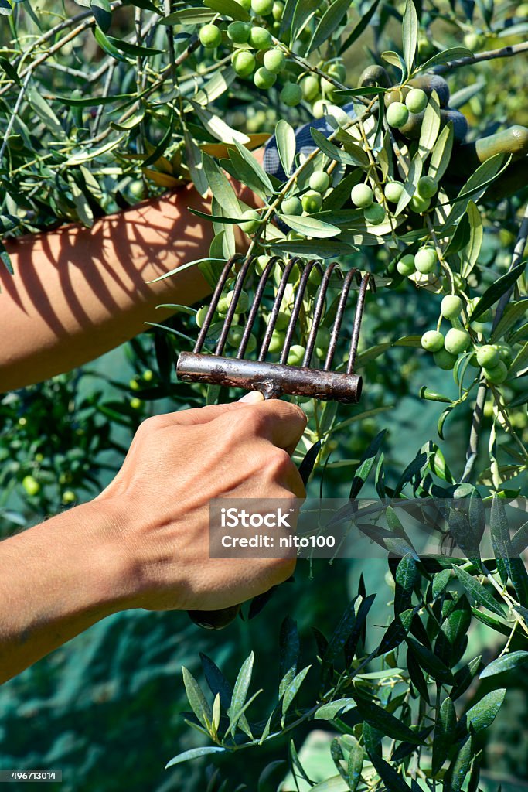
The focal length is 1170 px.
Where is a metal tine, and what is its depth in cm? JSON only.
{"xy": [276, 307], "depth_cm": 65.2}
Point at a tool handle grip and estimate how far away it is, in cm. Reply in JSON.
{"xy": [215, 618], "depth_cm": 62.6}
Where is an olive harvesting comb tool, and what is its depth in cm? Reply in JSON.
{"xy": [281, 370], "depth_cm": 64.5}
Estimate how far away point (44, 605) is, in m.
0.590
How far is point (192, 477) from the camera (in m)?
0.613
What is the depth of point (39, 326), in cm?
91.1
